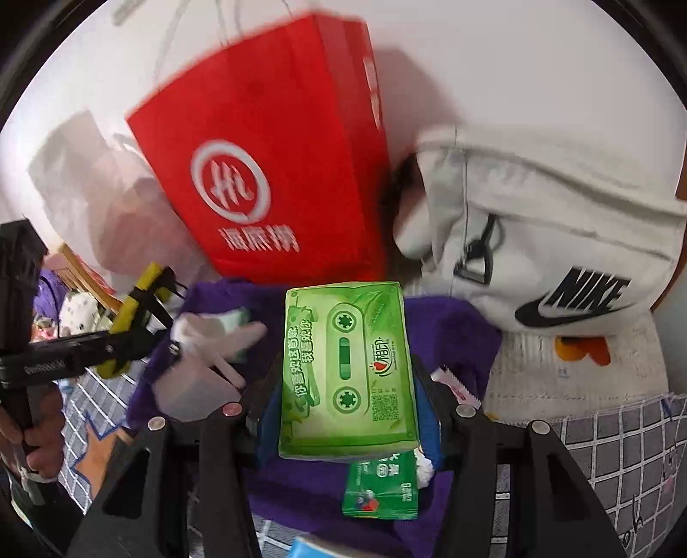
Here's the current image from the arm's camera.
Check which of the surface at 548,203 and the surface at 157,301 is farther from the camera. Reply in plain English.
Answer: It's the surface at 157,301.
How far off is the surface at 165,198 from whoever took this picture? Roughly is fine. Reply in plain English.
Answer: Approximately 31cm.
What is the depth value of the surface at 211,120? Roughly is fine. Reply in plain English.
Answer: 15cm, roughly.
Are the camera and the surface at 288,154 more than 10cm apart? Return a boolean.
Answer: True
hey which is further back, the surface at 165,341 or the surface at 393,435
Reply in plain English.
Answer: That's the surface at 165,341.
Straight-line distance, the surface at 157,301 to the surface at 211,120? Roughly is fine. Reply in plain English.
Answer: roughly 15cm
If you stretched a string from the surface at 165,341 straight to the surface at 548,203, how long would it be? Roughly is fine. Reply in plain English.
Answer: About 40cm apart.
